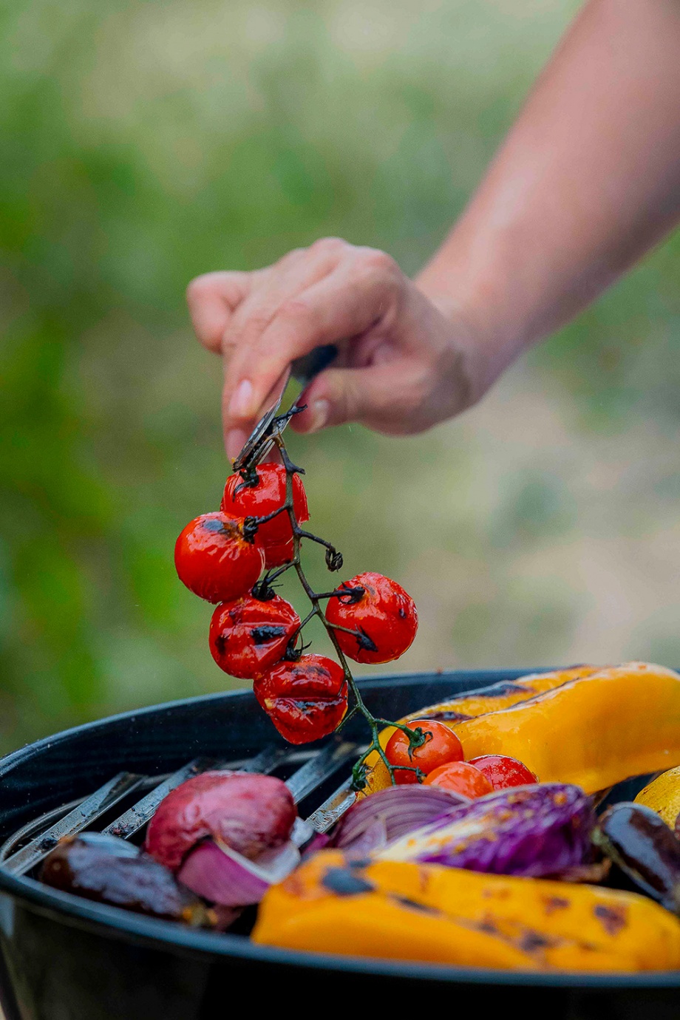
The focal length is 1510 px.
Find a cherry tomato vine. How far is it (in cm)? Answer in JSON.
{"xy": [279, 621], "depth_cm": 53.1}
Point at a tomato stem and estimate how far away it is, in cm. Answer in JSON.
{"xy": [357, 633], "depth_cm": 52.8}
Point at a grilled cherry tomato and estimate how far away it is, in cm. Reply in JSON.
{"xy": [264, 506], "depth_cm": 53.5}
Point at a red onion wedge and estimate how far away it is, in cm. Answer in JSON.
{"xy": [392, 816], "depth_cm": 47.0}
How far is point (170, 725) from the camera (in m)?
0.646
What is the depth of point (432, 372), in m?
0.770
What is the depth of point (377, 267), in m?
0.710
